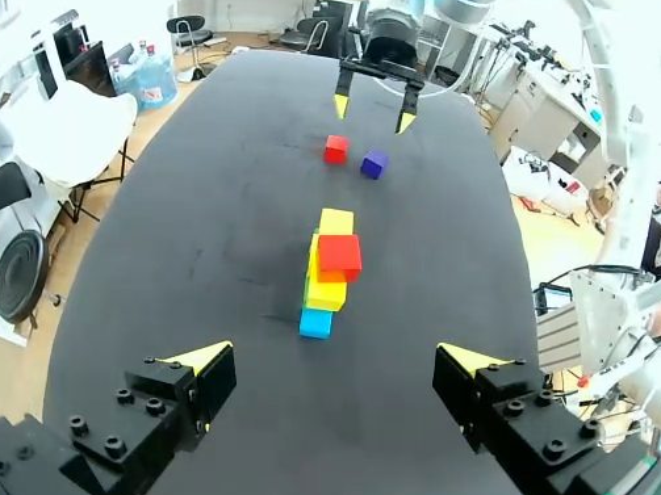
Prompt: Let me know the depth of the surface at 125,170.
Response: About 122.1 centimeters

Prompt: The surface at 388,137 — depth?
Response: About 47.7 centimeters

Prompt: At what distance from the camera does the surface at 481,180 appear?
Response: About 46.7 centimeters

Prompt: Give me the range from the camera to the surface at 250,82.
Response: About 51.6 centimeters

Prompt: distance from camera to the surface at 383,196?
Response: About 40.2 centimeters

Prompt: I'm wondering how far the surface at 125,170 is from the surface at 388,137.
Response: About 150.0 centimeters

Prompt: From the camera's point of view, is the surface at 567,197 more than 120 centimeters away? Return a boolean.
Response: True

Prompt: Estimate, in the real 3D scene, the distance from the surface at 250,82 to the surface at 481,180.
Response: About 52.8 centimeters

